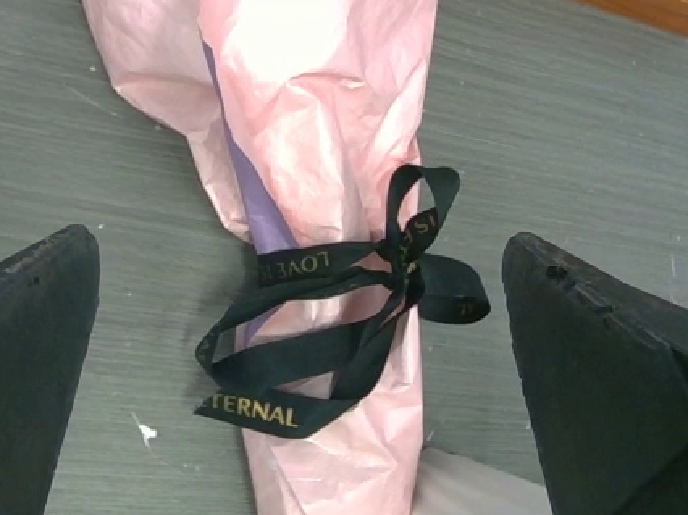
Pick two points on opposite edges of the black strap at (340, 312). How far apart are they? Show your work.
Actual size ≈ 8.5 cm
Edges: (296, 249), (381, 372)
Size in the image = sqrt((381 - 296)^2 + (372 - 249)^2) = 150 px
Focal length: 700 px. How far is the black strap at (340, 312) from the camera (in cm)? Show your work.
Depth = focal length * actual size / size in the image = 700 * 8.5 / 150 = 39.7 cm
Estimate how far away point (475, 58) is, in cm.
54.5
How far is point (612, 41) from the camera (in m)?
0.59
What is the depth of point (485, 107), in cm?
53.9
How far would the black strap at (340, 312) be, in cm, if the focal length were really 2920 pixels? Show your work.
Depth = focal length * actual size / size in the image = 2920 * 8.5 / 150 = 165.5 cm
